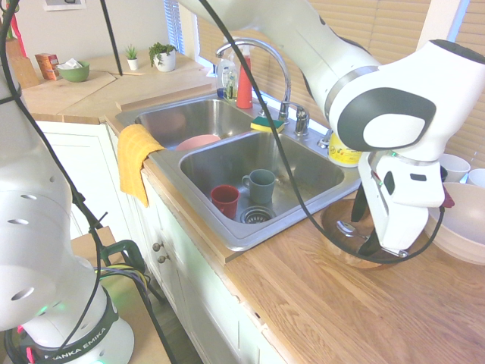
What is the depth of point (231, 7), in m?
0.248
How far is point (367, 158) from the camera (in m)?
0.530
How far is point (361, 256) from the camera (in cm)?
52.4
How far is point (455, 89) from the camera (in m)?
0.328
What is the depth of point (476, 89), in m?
0.330
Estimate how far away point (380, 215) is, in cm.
44.8
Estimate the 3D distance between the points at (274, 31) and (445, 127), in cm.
23.4
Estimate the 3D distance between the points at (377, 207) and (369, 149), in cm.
14.4
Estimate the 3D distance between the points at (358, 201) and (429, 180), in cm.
17.6
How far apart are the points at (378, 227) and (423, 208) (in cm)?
7.2
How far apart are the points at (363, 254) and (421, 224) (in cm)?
14.3
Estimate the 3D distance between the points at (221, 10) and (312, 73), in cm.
20.3
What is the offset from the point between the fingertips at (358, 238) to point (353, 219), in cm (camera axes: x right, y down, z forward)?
0.0, -3.3, 2.4
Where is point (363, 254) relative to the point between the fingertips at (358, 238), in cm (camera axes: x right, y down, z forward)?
-1.1, 1.8, -5.1
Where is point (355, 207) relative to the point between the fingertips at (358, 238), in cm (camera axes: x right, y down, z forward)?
-0.2, -5.8, 0.9
